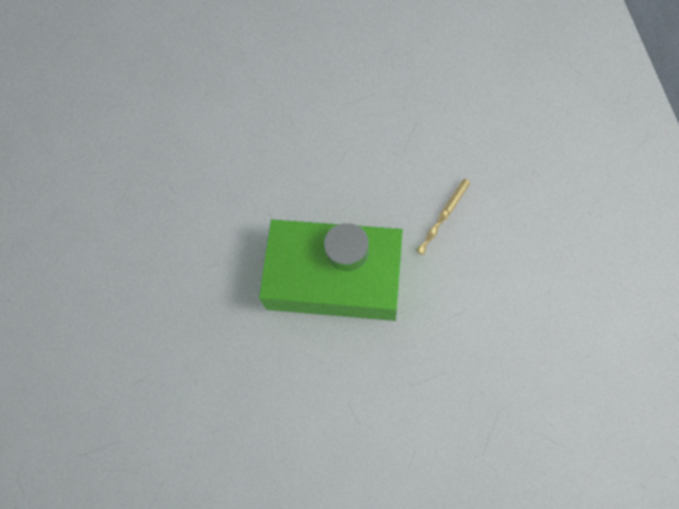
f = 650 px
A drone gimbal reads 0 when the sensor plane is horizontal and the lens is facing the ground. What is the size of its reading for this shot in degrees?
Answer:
20 deg
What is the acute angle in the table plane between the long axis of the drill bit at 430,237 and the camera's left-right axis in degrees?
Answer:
56 deg
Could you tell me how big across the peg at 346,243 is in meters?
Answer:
0.03 m
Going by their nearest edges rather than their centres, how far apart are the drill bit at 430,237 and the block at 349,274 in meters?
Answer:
0.01 m
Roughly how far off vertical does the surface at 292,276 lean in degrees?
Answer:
90 deg
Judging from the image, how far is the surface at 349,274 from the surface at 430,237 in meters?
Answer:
0.07 m
